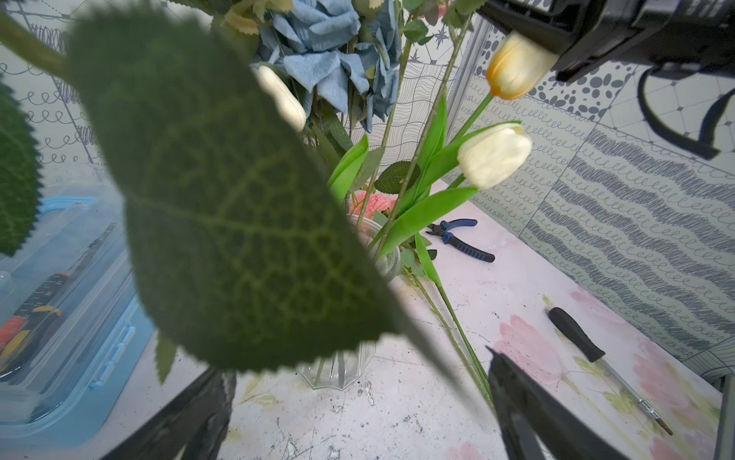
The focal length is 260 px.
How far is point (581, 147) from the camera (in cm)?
54.9
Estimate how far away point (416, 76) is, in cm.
64.7
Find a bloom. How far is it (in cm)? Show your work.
Location: (494, 154)
Edges: (482, 132), (509, 176)
Span in pixels = √((509 − 482)² + (176 − 132)²) = 52 px
Physical span ≈ 3.2 cm
Depth = focal length × physical span / span in pixels = 260 × 3.2 / 52 = 16.0 cm
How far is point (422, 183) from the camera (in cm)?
22.7
